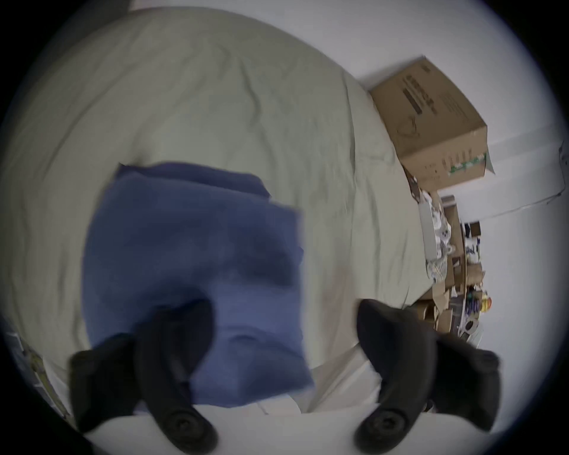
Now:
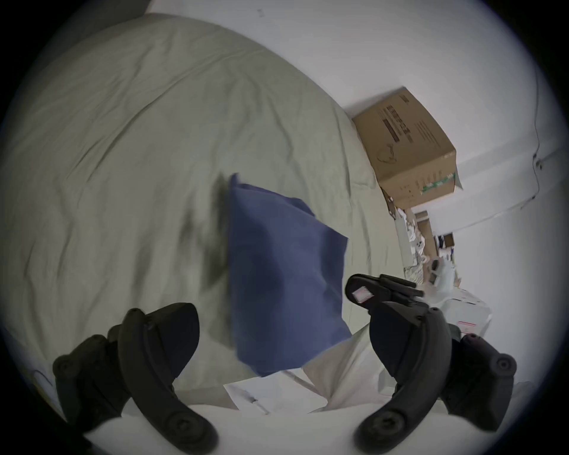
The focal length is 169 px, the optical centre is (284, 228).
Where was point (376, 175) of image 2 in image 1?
[396, 150]
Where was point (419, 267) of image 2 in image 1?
[443, 259]
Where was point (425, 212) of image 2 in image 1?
[452, 197]
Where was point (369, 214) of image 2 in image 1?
[383, 195]
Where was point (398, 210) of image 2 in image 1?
[423, 192]
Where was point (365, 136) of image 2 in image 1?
[383, 107]
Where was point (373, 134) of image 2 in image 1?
[392, 105]
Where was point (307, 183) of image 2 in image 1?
[280, 153]
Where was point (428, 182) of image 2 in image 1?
[457, 162]
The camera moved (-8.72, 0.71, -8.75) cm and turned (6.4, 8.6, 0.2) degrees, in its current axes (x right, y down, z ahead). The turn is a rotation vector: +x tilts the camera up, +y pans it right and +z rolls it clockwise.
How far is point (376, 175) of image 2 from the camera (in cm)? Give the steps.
In image 1: (396, 150)
Lens distortion: too large to triangulate
Depth ≈ 83.6 cm
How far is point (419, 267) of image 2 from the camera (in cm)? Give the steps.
In image 1: (443, 259)
Lens distortion: too large to triangulate
Depth ≈ 80.6 cm
